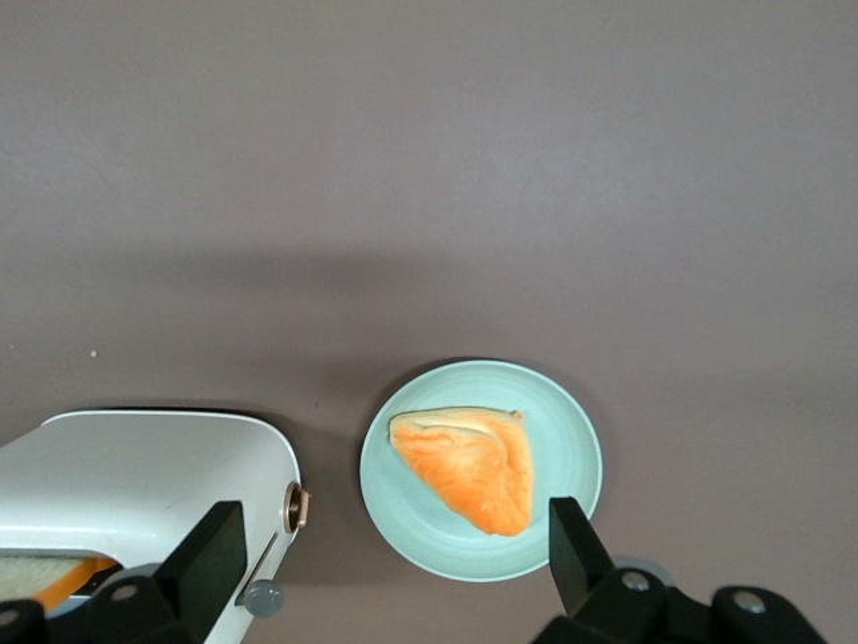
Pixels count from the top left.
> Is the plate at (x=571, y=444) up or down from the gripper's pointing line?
Down
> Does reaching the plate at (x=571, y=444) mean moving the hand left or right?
Right
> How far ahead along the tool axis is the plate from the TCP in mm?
272 mm
